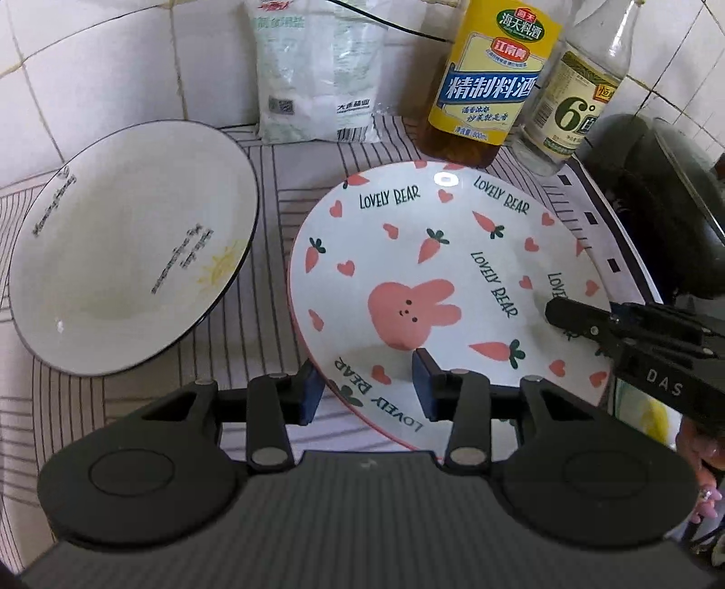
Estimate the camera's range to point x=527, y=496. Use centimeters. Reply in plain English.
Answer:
Seen from the camera, point x=527, y=496 lies at a depth of 4.6cm.
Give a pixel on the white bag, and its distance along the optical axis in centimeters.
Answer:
x=317, y=73, 19.1cm
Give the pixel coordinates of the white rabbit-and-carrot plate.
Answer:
x=435, y=281
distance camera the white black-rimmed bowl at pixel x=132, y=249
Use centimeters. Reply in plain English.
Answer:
As far as I can tell, the white black-rimmed bowl at pixel x=132, y=249 is 18.5cm from the camera.
